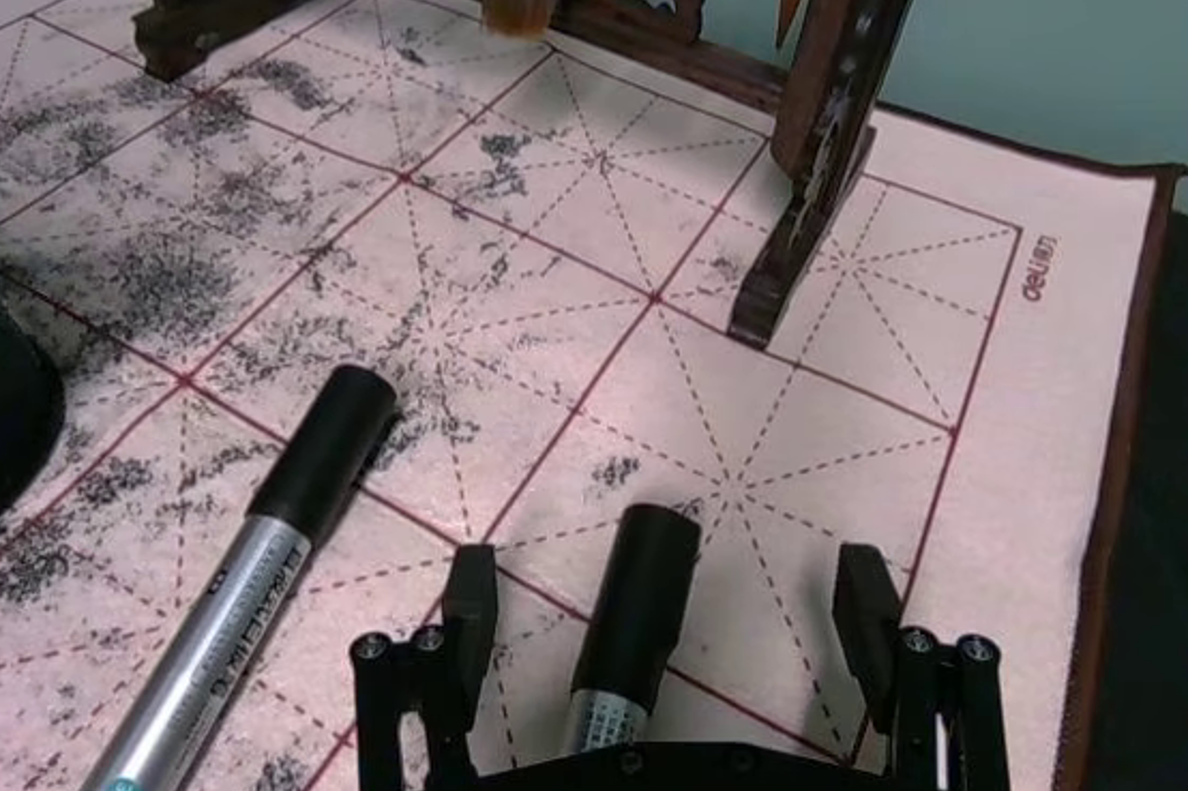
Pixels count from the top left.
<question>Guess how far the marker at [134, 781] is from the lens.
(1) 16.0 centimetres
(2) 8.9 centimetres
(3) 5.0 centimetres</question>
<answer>1</answer>
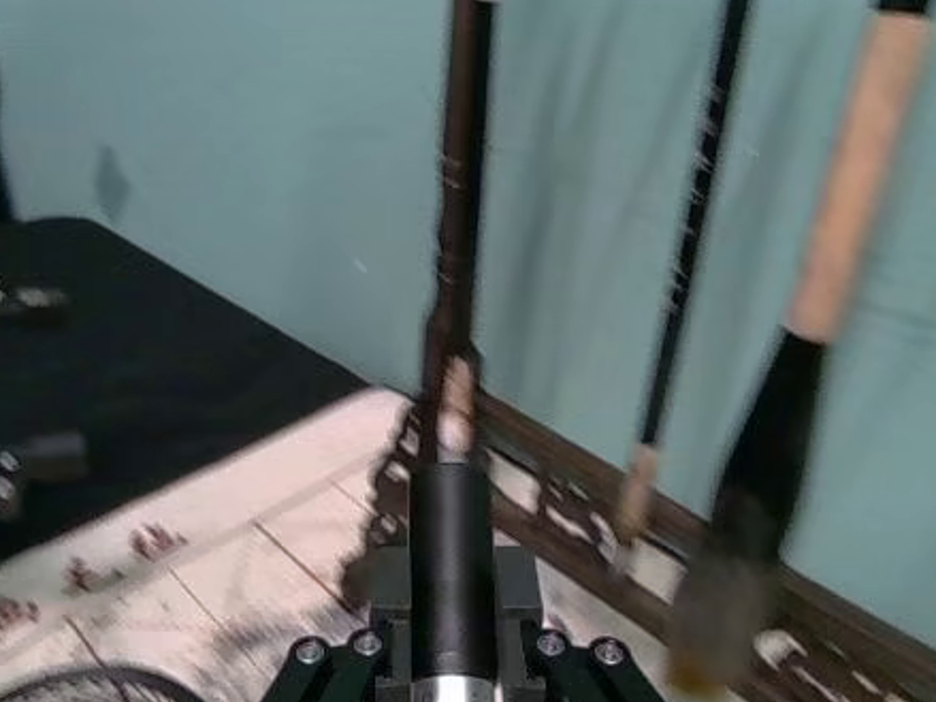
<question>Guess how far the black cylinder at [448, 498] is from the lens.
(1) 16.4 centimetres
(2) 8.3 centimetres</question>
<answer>1</answer>
